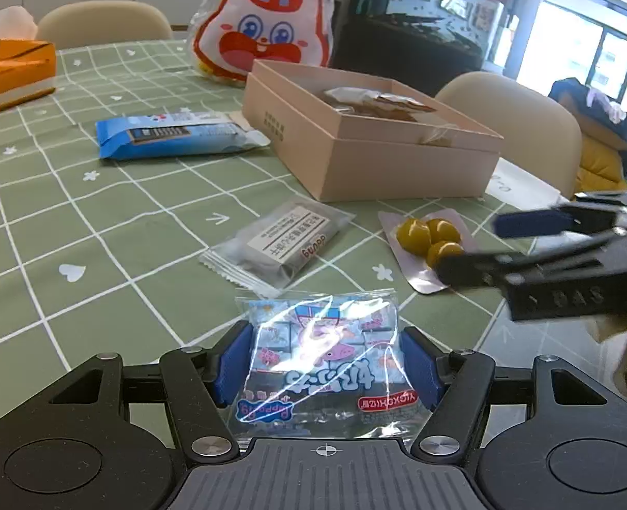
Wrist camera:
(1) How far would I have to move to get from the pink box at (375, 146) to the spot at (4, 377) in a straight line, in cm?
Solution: Approximately 26.8 centimetres
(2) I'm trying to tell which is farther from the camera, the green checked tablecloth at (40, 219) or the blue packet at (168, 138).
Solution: The blue packet
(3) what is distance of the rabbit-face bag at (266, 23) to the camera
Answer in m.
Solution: Approximately 0.475 metres
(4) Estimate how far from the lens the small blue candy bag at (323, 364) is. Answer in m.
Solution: Approximately 0.134 metres
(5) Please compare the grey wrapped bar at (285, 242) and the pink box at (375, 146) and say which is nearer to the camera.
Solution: The grey wrapped bar
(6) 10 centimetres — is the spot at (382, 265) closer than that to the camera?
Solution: Nope
